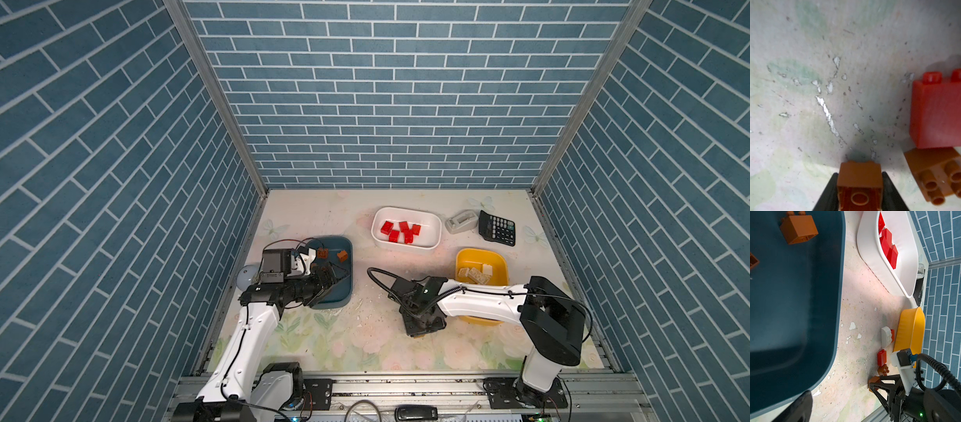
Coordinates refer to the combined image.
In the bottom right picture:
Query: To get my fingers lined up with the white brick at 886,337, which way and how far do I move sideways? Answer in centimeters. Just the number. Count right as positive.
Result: 6.4
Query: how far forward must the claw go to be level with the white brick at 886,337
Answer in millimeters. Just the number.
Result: 256
